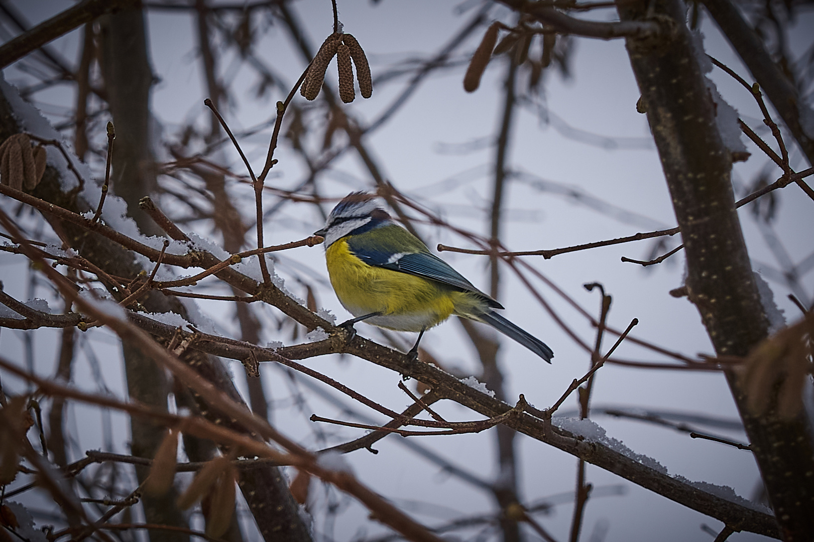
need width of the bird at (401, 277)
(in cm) 4.7 cm.
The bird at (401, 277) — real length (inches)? 4.3 in.
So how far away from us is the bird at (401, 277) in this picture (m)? 0.289 m.
